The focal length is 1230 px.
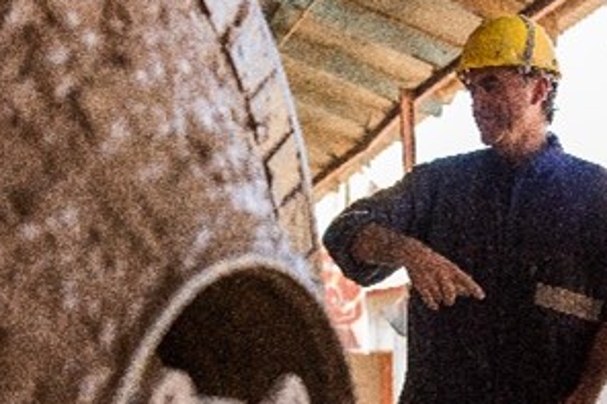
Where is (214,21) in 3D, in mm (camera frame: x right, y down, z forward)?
(-83, -168, 1170)

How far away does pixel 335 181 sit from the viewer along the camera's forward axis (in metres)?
12.6

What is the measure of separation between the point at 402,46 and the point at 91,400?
26.2 ft

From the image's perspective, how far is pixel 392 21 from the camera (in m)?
8.53

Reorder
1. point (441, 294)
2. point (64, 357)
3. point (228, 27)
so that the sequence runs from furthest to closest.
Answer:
point (441, 294)
point (228, 27)
point (64, 357)

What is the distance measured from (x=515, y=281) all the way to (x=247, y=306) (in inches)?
75.9

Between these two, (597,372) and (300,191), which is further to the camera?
(597,372)

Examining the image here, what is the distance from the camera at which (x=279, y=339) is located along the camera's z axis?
1.05m

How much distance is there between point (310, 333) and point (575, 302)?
195 centimetres

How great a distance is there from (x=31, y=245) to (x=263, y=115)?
38 centimetres

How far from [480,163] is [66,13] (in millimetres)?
2179

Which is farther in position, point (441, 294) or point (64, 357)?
point (441, 294)

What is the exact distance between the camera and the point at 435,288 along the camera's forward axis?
107 inches

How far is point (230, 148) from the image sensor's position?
42.2 inches

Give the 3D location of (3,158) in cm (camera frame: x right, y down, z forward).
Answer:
(-21, -3, 90)

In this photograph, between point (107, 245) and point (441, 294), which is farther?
point (441, 294)

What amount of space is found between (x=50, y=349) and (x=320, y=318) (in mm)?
232

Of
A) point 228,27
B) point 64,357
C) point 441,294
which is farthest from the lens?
point 441,294

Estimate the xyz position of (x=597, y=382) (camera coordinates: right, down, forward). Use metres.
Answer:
(0.68, 0.42, 2.80)

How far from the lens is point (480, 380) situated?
287cm

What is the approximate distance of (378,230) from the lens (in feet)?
9.64

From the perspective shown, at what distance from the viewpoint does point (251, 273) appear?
0.96 m

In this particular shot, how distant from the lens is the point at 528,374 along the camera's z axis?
284 centimetres
